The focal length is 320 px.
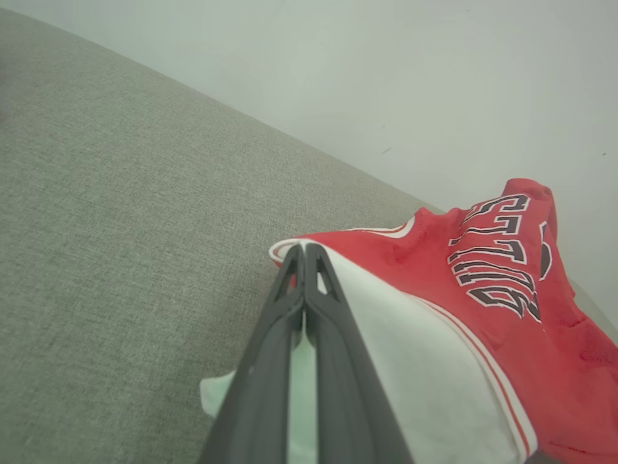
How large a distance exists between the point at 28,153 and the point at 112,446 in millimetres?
176

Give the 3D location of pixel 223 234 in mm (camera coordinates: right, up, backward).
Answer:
(-58, -2, -206)

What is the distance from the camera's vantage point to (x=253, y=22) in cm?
47.6

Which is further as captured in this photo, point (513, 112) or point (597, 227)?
point (597, 227)

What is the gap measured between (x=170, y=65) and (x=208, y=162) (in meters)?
0.359

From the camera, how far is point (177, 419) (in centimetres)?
12.8

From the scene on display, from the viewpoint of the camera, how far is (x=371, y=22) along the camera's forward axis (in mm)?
481

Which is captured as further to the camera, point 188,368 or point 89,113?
point 89,113

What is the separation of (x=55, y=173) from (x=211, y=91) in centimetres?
40.8

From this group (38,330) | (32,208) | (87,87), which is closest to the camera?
(38,330)

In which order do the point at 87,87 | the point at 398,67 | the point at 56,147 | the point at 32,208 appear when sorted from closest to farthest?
the point at 32,208 < the point at 56,147 < the point at 87,87 < the point at 398,67

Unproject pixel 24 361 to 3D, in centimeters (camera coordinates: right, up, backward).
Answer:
(-11.6, -5.3, -11.5)

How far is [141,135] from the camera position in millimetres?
240

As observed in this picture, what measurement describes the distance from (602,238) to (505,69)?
510 mm

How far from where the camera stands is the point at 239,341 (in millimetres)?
162

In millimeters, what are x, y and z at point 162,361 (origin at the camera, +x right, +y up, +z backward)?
(-69, -61, -139)

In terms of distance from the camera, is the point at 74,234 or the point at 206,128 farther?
the point at 206,128

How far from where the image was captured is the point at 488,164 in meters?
0.619

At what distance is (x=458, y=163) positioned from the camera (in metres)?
0.618

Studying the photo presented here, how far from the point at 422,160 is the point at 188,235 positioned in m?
0.534

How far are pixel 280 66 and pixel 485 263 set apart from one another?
43.8cm

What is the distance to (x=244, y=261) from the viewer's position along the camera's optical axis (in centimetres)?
19.9

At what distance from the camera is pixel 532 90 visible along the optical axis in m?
0.540
